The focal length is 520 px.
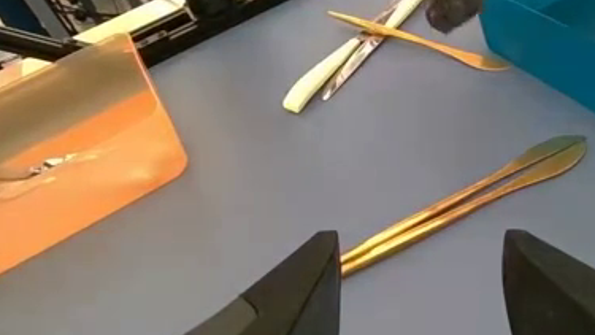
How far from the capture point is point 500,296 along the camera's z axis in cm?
28.6

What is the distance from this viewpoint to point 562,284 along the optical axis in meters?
0.07

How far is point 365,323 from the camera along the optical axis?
0.31 meters

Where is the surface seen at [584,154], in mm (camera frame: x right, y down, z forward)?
(202, -9, 333)

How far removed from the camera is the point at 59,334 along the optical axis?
38.9cm

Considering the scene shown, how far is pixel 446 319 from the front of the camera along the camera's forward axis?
289mm

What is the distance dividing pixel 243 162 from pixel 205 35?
0.25 m

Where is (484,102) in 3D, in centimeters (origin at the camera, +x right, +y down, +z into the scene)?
(15.5, -5.4, 40.4)

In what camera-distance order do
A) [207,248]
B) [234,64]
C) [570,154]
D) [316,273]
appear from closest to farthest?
[316,273]
[570,154]
[207,248]
[234,64]

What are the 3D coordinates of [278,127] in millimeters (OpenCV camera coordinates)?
(-15, -36, 472)

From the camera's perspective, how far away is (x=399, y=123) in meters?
0.42

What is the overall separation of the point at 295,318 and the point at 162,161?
0.40 meters

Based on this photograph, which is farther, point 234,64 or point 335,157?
point 234,64

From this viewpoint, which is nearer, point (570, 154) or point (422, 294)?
point (422, 294)

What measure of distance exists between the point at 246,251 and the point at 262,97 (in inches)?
7.29

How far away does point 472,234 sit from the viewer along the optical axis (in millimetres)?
322

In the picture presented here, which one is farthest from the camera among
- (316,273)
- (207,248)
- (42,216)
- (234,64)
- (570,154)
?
(234,64)

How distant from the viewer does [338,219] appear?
1.218ft

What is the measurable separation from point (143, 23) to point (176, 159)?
0.31 m

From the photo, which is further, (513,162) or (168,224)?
(168,224)

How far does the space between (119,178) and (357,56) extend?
24.3cm

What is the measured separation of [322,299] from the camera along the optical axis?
0.08 m

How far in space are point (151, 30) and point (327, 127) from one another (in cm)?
32.7
